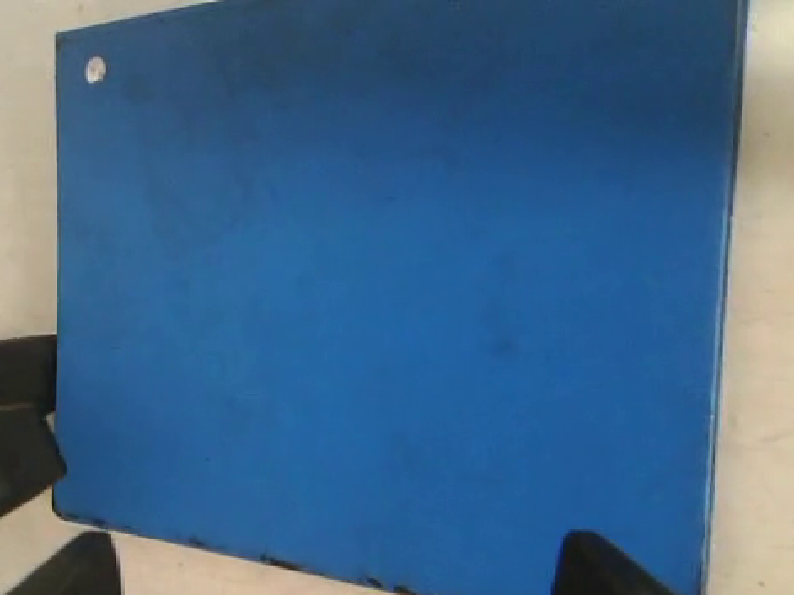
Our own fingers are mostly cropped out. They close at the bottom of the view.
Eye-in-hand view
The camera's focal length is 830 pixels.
In its own frame, the gripper should go toward the blue binder at 395,248 by 16 mm to the right and 29 mm up.
The axial distance from the jaws to the blue binder at 395,248 is 97 mm.
